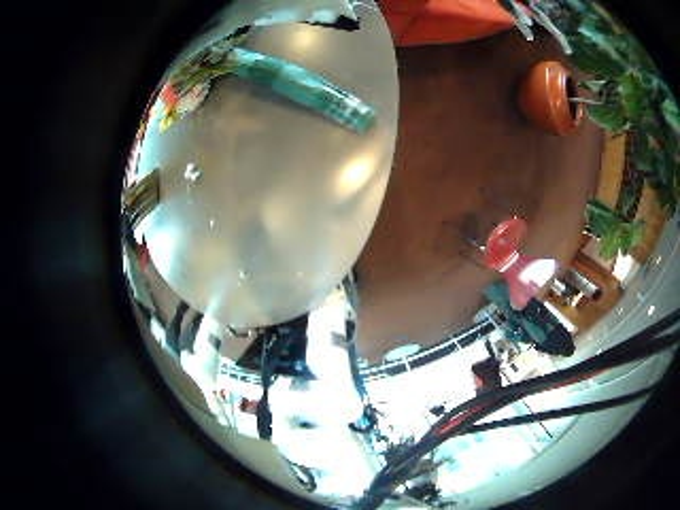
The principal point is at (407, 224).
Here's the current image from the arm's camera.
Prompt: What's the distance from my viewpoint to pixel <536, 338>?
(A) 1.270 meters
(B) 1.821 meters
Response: A

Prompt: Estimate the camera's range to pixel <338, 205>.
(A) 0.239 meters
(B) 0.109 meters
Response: A

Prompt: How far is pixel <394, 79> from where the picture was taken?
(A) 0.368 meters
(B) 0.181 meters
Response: B

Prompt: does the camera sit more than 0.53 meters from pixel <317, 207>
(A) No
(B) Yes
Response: A

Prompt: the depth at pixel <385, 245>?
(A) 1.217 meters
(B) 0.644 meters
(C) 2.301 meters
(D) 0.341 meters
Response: A

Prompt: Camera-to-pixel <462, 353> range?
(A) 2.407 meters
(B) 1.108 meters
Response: A

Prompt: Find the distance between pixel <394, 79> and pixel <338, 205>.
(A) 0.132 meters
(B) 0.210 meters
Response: B

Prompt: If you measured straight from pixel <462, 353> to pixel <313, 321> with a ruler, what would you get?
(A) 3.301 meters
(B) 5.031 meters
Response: A

